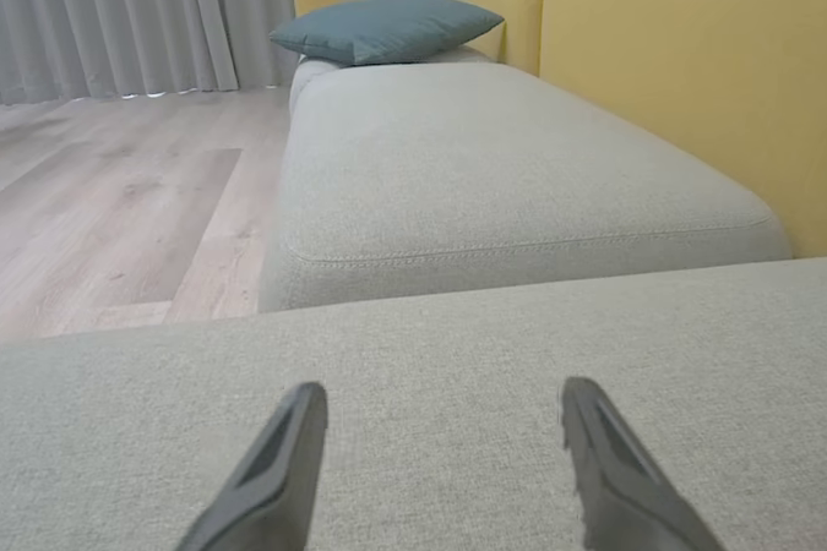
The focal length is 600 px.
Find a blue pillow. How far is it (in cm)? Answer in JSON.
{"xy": [382, 25], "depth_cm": 151.2}
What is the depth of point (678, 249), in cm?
59.8
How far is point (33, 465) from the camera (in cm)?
27.3
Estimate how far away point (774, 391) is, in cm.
28.7
